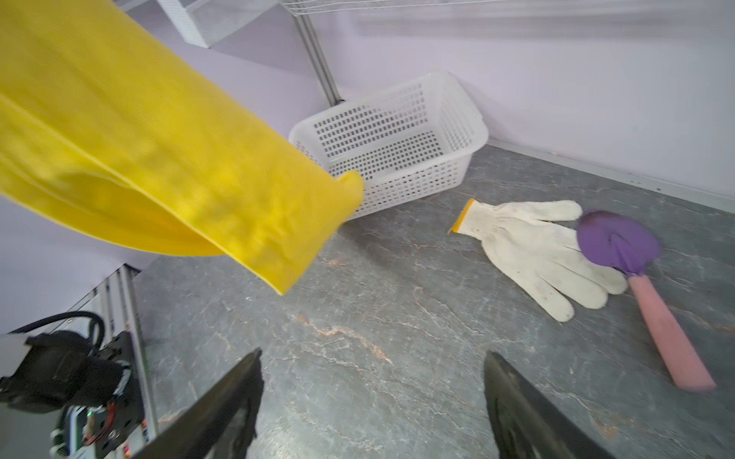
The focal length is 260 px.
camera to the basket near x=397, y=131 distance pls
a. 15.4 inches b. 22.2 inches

b.

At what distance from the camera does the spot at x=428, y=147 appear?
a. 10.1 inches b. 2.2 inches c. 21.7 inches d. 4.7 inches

c.

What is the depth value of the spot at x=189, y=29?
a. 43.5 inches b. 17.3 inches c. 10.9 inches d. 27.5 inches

b.

